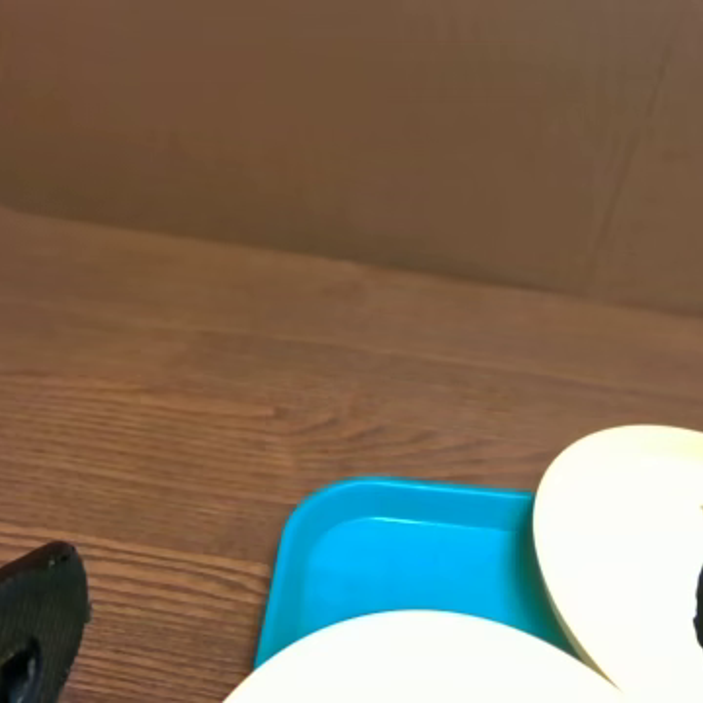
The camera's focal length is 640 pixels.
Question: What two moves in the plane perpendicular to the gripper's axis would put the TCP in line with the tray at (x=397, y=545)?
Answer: 2 mm to the right; 152 mm down

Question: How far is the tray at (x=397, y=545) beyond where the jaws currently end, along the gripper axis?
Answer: 170 mm

